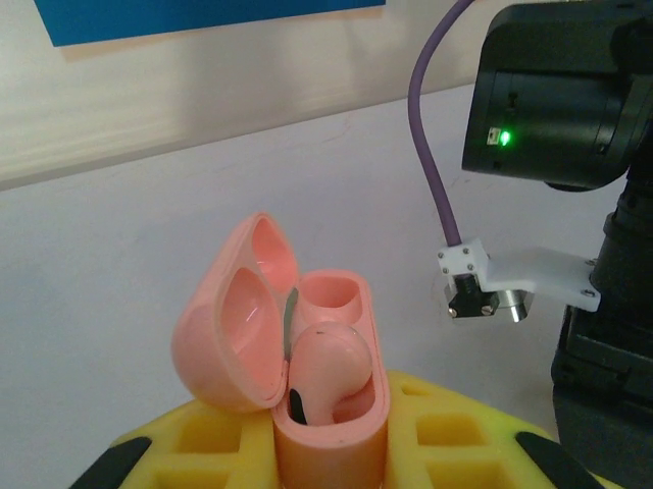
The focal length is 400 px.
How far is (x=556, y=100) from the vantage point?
15.3 cm

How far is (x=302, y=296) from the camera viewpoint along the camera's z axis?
103 mm

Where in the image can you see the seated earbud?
(329, 365)

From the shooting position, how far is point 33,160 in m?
0.460

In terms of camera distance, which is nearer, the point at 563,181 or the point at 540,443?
the point at 540,443

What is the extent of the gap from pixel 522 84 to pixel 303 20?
44.3 centimetres

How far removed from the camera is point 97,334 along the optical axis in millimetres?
298

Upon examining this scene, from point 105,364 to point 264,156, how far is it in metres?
0.299

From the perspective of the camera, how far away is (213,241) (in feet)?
1.233

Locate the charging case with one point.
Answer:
(332, 452)

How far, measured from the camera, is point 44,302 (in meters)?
0.322

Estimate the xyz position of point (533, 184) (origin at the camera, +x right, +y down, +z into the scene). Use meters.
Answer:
(0.232, -0.066, 0.448)

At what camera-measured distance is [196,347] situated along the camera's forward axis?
60 millimetres

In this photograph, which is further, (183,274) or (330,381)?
(183,274)

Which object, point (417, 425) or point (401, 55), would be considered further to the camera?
point (401, 55)

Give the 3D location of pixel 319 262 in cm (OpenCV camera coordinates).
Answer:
(-0.6, 1.6, 35.5)

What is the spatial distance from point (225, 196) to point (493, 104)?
323 mm

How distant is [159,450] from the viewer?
6.0 centimetres
